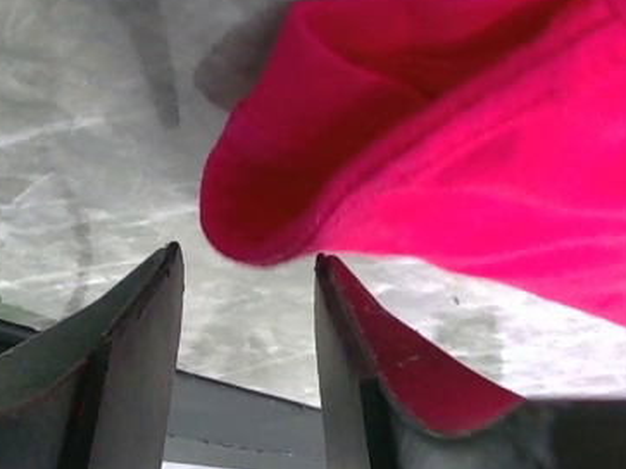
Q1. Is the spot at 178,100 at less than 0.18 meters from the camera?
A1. Yes

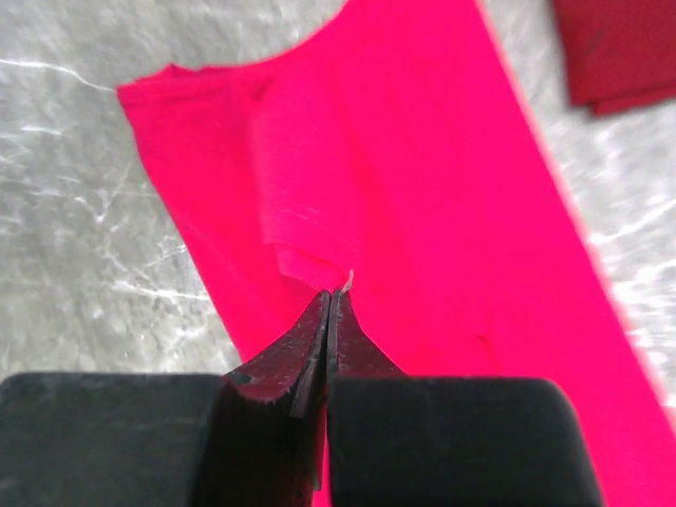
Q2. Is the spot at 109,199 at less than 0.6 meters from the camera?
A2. Yes

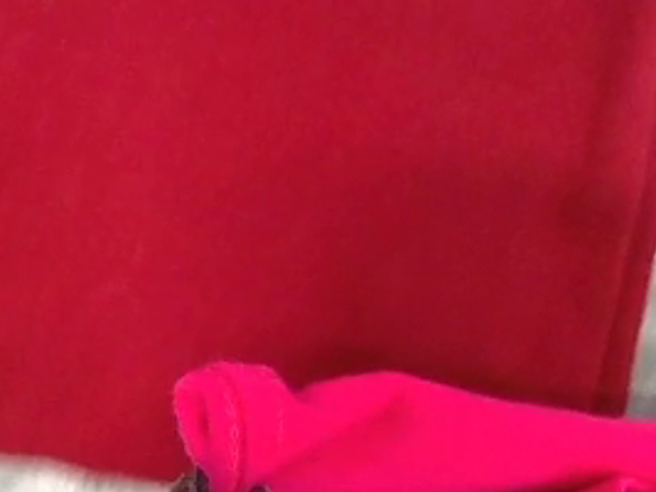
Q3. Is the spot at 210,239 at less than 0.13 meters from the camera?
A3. No

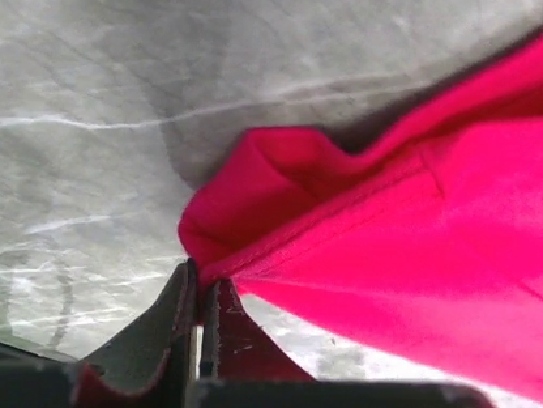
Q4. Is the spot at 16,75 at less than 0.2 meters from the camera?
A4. Yes

